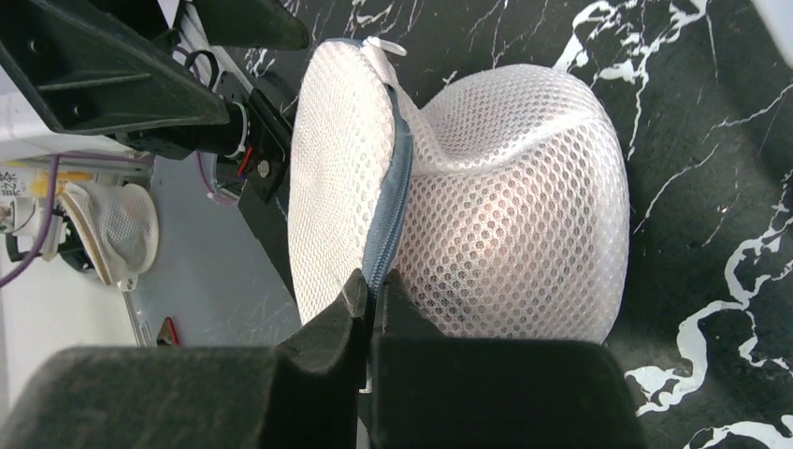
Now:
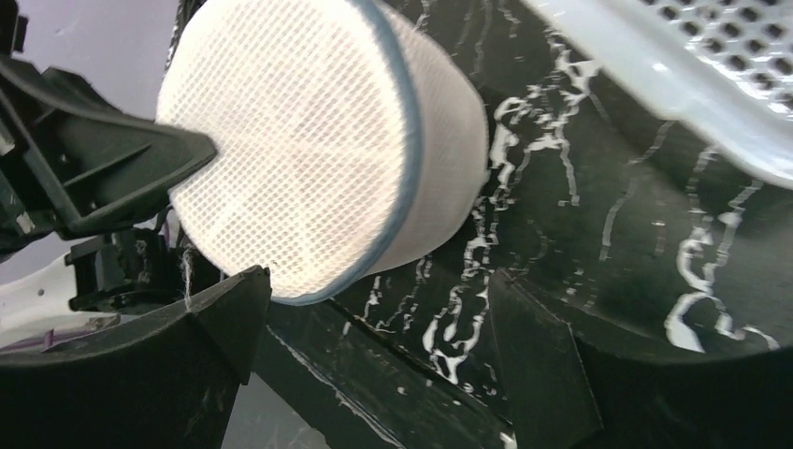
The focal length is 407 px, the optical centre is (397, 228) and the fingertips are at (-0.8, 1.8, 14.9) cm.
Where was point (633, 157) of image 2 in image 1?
[731, 118]
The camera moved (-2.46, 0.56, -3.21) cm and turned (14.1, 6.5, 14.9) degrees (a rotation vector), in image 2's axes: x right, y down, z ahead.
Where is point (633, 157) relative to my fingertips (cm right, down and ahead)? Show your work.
Same point in image 1: (731, 118)
Lens distortion: small
With the camera's turn undone = (731, 118) rotated by (-14.1, -6.5, -14.9) degrees = (624, 158)
Disparity in x = 624 - 633 = -9 px, too small to triangulate
Depth ≈ 24.4 cm
Right of the camera ≈ 14.3 cm
Down from the camera ≈ -4.3 cm
Offset = (right, down, depth) - fingertips = (14.3, -4.3, 24.4) - (-0.8, 1.8, 14.9) = (15.1, -6.1, 9.5) cm
Between the fingers? no
